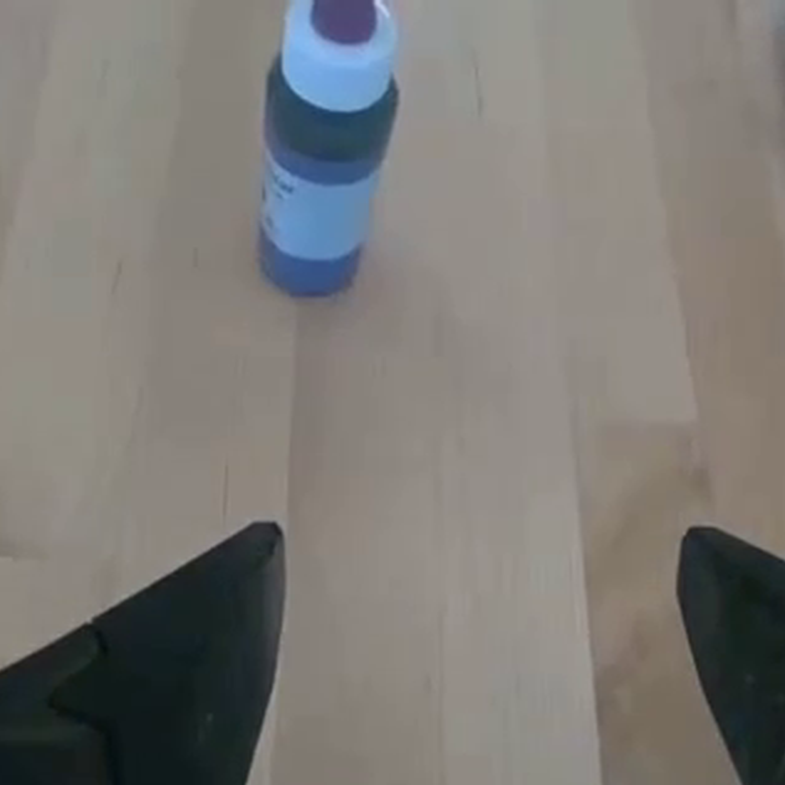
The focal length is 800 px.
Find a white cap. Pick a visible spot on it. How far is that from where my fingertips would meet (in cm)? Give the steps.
Where the fingertips would meet: pixel (482, 581), depth ≈ 10.9 cm
White cap: pixel (335, 73), depth ≈ 19.1 cm
Forward = object depth - fingertip depth = 19.1 - 10.9 = 8.2 cm
Right of the fingertips ≈ -2.7 cm
Down from the fingertips ≈ -10.8 cm
Total distance = √(forward² + right² + down²) = √(8.2² + (-2.7)² + (-10.8)²) = 13.8 cm
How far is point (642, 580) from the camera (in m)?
0.25
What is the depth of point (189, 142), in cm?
27.9
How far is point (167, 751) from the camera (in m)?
0.07
